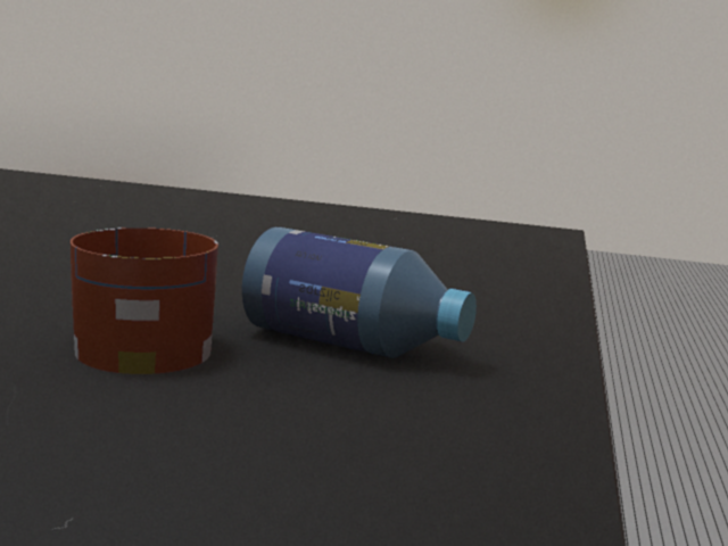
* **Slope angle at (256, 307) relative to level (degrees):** 69
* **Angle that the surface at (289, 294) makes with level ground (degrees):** 86
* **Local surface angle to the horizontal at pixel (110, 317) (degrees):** 88
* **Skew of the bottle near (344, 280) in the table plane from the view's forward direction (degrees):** 64
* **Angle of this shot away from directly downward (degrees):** 76
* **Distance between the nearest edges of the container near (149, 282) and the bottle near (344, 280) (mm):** 23
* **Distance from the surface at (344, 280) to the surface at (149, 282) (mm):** 115
